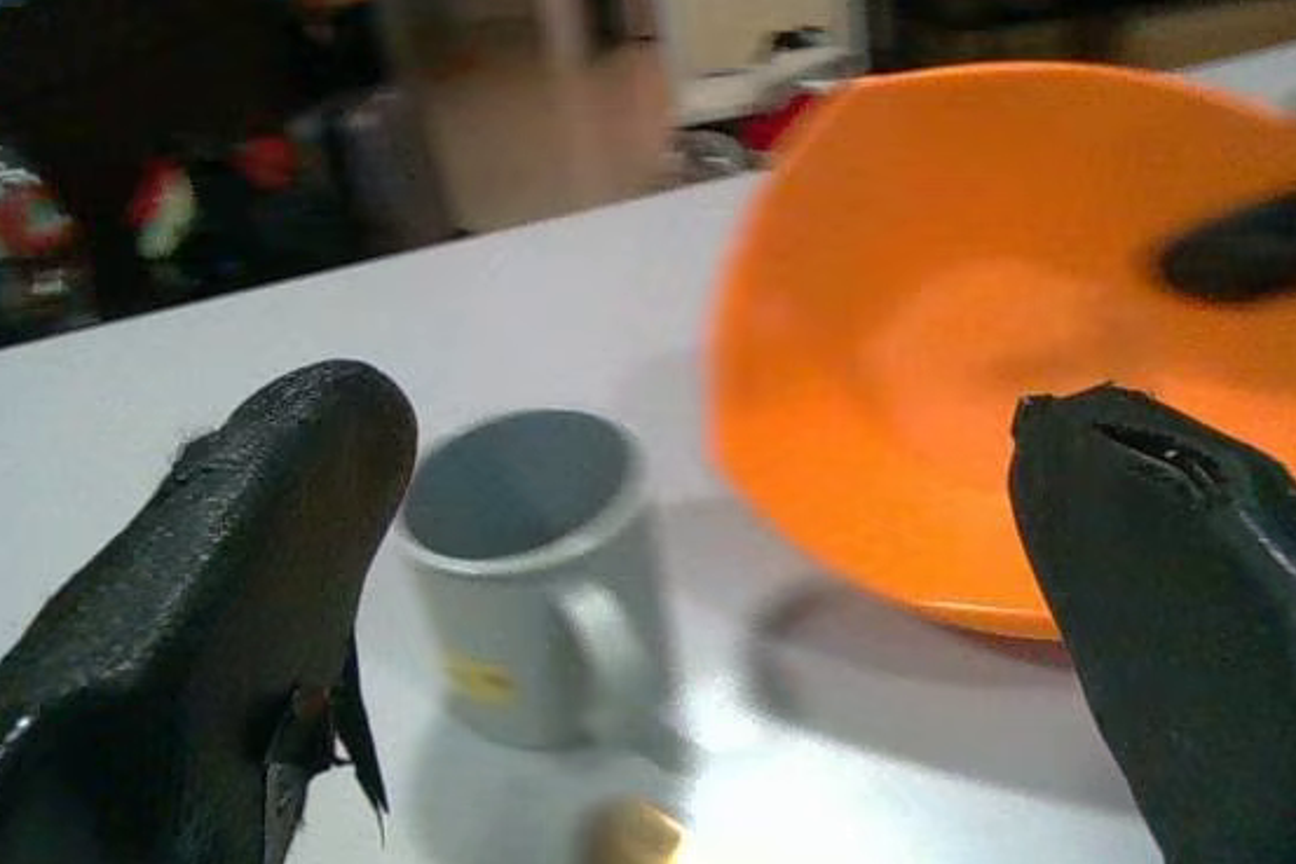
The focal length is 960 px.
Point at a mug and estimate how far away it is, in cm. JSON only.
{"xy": [587, 635], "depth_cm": 24.8}
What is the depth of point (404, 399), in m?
0.100
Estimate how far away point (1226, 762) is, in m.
0.069
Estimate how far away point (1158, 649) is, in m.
0.075
